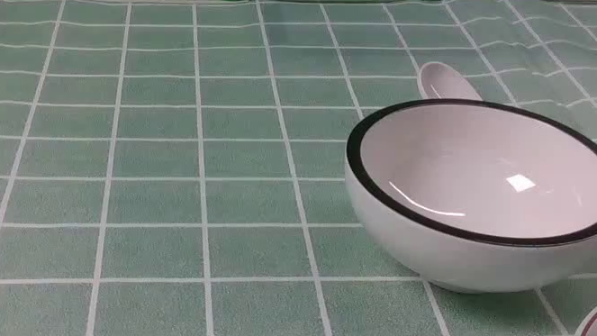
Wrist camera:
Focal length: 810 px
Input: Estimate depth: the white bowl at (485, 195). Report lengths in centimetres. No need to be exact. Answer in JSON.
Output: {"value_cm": 37}
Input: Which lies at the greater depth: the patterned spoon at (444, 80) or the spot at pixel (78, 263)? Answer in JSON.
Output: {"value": "patterned spoon at (444, 80)"}
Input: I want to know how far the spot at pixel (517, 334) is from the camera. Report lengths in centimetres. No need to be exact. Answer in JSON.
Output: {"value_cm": 33}
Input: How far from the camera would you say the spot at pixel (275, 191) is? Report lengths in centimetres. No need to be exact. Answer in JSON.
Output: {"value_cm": 41}
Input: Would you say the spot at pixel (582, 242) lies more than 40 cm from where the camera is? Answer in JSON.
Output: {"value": false}
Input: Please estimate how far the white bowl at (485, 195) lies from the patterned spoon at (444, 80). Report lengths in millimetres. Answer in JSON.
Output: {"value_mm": 139}
